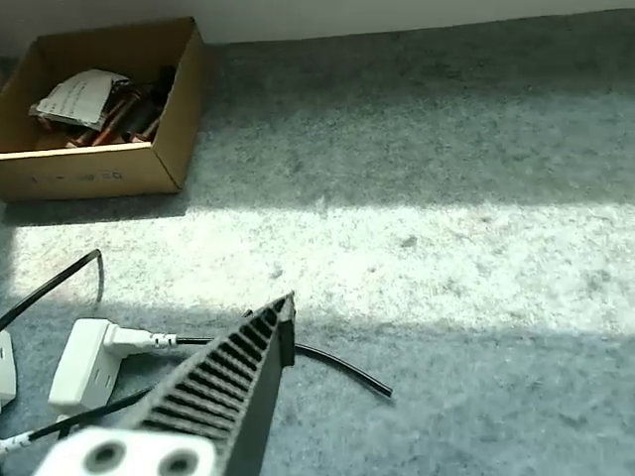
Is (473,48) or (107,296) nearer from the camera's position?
(107,296)

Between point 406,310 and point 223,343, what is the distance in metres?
0.17

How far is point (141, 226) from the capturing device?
1.061ft

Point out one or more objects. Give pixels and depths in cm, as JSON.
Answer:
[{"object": "grey carpet", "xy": [446, 249], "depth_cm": 27.5}, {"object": "white outlet block", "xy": [74, 368], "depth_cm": 24.1}]

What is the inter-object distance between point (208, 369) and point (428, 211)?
0.725ft

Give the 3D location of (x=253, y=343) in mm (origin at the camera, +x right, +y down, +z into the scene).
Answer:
(-16, 26, 110)

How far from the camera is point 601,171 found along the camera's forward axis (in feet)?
0.95

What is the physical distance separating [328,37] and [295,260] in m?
0.24

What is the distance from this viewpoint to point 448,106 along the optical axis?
34.2cm

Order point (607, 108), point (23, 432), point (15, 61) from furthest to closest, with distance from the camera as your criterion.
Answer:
1. point (15, 61)
2. point (607, 108)
3. point (23, 432)

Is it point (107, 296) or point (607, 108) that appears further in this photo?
point (607, 108)

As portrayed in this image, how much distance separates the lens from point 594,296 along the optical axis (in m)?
0.25

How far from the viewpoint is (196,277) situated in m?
0.29

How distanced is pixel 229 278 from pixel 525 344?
0.18 m

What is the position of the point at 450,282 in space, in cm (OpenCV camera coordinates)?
(7.8, 2.5, 26.3)

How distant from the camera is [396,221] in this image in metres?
0.29

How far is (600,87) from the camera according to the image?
0.33 metres

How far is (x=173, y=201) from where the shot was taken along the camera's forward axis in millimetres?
331
